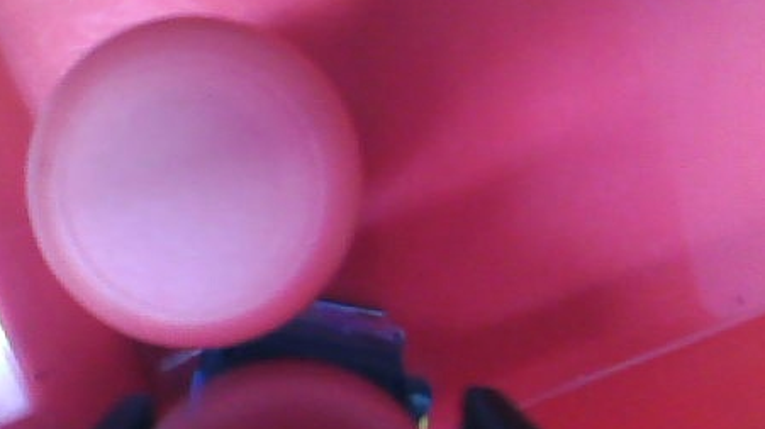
| depth of the red button | 9.5 centimetres. |
| the red button breadth | 3.8 centimetres. |
| the red tray observed depth | 17.1 centimetres. |
